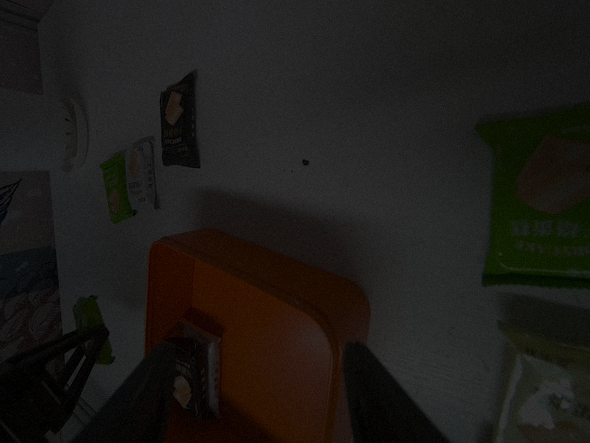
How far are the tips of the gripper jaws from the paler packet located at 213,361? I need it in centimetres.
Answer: 21.1
